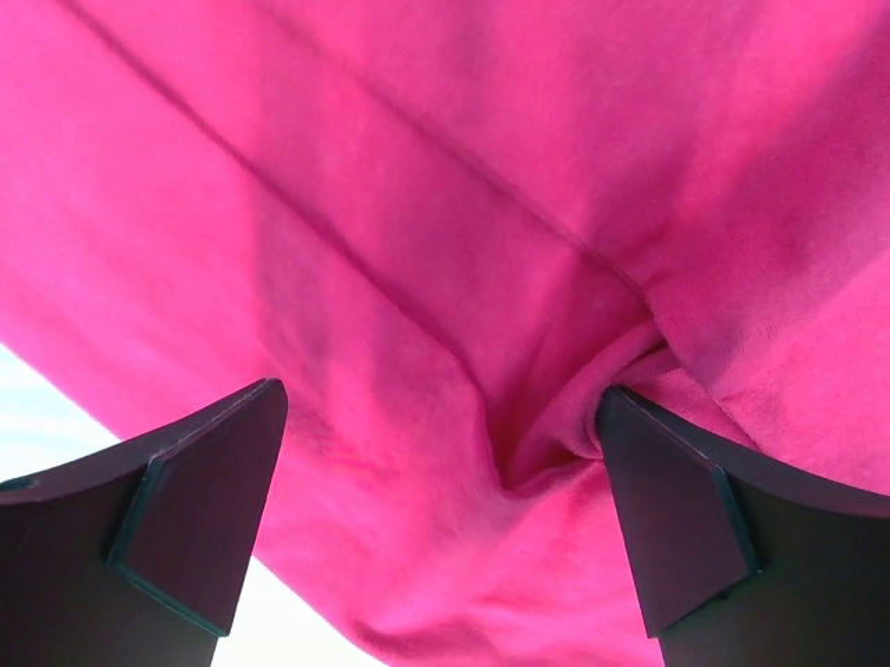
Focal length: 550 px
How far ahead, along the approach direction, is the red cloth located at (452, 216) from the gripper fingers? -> Around 2.0 cm forward.
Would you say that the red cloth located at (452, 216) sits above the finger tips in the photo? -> Yes.
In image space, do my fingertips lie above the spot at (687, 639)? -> Yes.
